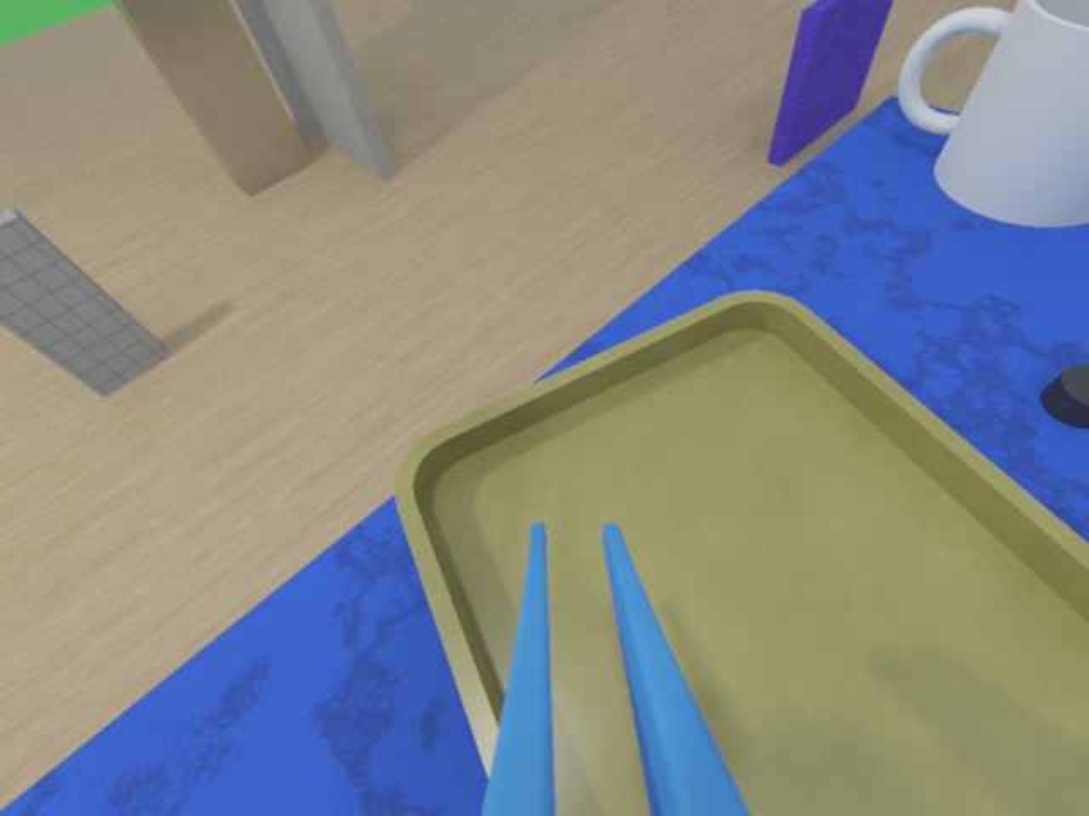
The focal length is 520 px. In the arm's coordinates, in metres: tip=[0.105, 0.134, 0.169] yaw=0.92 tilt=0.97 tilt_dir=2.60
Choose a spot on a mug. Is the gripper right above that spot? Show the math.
Mug: pixel (1014, 114)
Where the gripper would land if it went straight down: (591, 612)
Gap right in the image: about 0.211 m
Gap up in the image: about 0.207 m
Image right, in the arm's axes = (cos(yaw), sin(yaw)) = (cos(0.92), sin(0.92)) = (0.606, 0.796)
Image up, in the arm's axes = (-sin(yaw), cos(yaw)) = (-0.796, 0.606)
Move = gap right * image right + gap up * image up = 0.211 * (0.606, 0.796) + 0.207 * (-0.796, 0.606) = (-0.037, 0.293) m
Target = tip + move = (0.105, 0.134) + (-0.037, 0.293) = (0.068, 0.427) m
Length of the move = sqrt((-0.037)^2 + 0.293^2) = 0.295 m
Lined up (within 0.02 m)? 0.295 >= 0.02, so no
